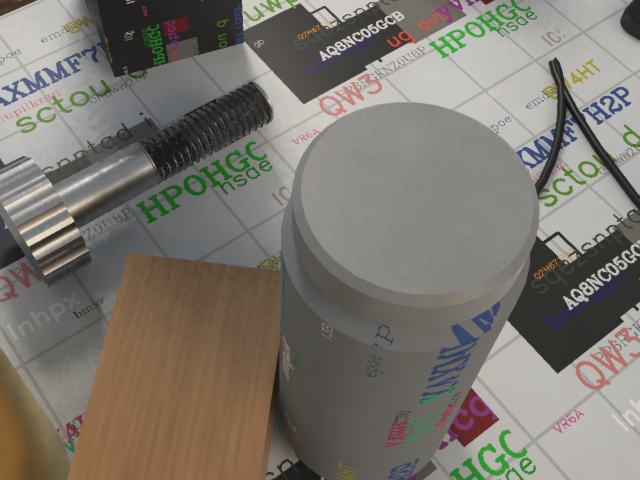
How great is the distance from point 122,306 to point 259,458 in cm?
7.2

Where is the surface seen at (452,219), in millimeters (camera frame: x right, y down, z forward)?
(30, -5, 190)

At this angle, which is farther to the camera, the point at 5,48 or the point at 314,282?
the point at 5,48

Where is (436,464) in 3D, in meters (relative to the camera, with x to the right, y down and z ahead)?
(0.043, 0.082, 0.306)

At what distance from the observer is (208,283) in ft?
0.97

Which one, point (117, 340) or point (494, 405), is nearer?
point (117, 340)

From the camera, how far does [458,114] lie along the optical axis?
20.6 centimetres

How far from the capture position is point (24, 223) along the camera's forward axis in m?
0.30

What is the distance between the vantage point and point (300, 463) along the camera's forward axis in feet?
1.00

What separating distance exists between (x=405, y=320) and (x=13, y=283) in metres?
0.21

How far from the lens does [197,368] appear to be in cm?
27.9

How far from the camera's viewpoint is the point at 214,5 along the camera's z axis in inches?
15.08

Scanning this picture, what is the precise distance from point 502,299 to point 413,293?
31mm

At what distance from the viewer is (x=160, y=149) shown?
33.5 centimetres

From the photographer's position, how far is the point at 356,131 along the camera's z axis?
202 millimetres

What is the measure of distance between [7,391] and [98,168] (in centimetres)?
12.2

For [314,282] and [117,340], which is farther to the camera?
[117,340]
